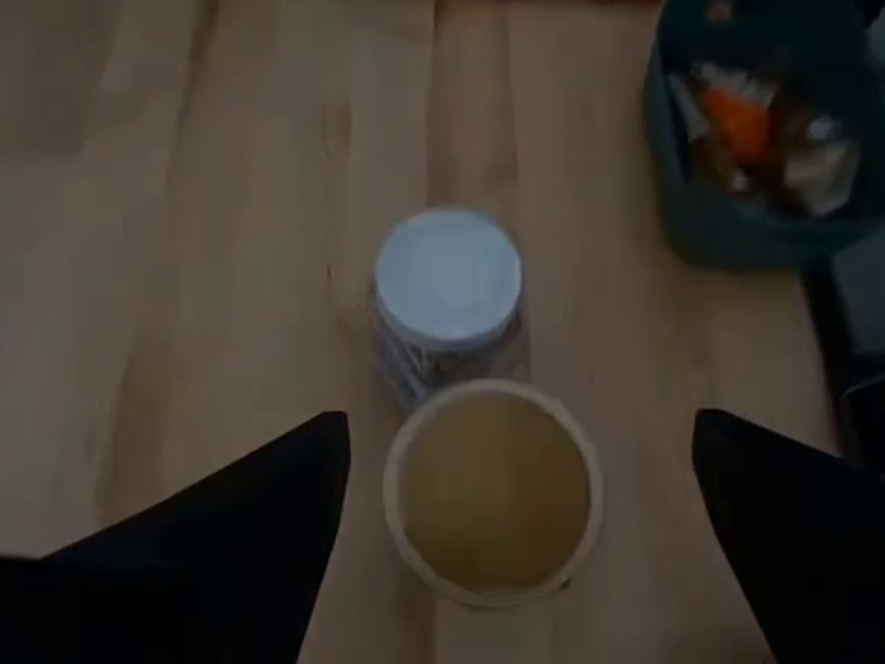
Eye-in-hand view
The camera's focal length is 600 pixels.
1. The gripper should point straight at the upright tan-top jar at x=491, y=489. How far must it move in each in-plane direction?
a: left by 0 centimetres, then up by 4 centimetres
b: left by 0 centimetres, then down by 4 centimetres
b
2. please estimate depth for the upright tan-top jar at x=491, y=489
a: 16 centimetres
b: 27 centimetres
c: 46 centimetres
d: 9 centimetres
a
